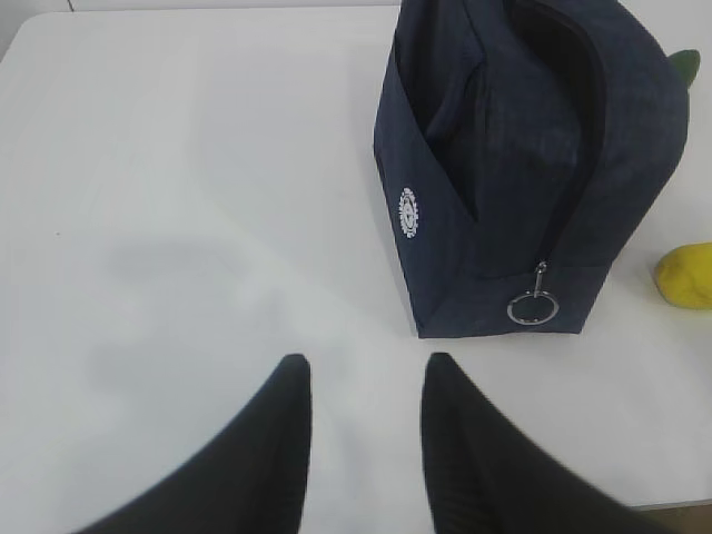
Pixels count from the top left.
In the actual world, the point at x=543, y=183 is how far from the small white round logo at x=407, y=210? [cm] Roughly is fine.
11 centimeters
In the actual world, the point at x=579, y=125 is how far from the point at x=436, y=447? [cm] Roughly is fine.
21 centimeters
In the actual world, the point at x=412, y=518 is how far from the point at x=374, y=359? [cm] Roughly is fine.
10 centimeters
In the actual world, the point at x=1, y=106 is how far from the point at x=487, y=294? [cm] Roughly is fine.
47 centimeters
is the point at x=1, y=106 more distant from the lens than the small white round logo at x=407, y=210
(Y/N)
Y
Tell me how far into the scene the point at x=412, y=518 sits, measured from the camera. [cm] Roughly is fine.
30 centimeters
